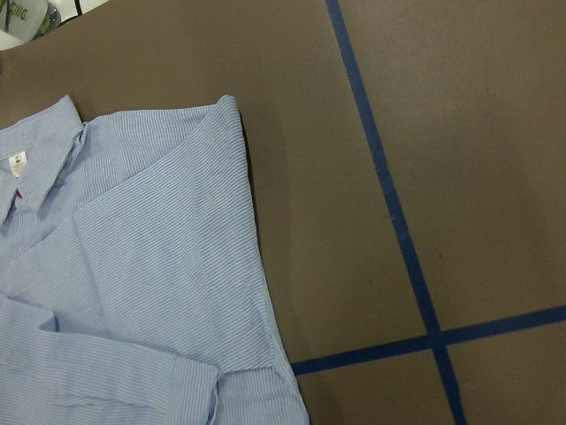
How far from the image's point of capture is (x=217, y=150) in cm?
34.9

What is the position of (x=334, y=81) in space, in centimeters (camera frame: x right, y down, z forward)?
(4.3, -10.9, 34.4)

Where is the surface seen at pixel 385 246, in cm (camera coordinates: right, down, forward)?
(7.7, 2.7, 31.4)

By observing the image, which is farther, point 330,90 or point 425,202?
point 330,90

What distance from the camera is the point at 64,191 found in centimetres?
41.7

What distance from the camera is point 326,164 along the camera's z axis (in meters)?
0.337

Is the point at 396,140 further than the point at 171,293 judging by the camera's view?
No

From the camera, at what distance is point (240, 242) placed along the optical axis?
0.333 m

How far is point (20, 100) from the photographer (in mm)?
453

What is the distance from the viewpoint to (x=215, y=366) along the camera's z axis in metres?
0.335

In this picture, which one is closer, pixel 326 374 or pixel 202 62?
pixel 326 374

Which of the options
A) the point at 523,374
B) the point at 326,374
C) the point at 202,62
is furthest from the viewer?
the point at 202,62

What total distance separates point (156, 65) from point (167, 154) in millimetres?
96

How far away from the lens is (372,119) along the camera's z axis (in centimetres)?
33.0

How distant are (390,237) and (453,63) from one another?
0.144 meters

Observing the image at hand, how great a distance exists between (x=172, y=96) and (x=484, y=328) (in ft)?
1.085

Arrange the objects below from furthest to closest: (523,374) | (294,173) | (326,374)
(294,173)
(326,374)
(523,374)

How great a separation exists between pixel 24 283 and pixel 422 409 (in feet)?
1.271

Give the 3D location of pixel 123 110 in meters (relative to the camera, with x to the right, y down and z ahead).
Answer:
(-0.161, -0.101, 0.409)

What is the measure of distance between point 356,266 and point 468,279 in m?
0.080

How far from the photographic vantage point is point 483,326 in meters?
0.286

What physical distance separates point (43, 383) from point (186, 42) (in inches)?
13.91

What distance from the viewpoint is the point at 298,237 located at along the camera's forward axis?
33.5 centimetres
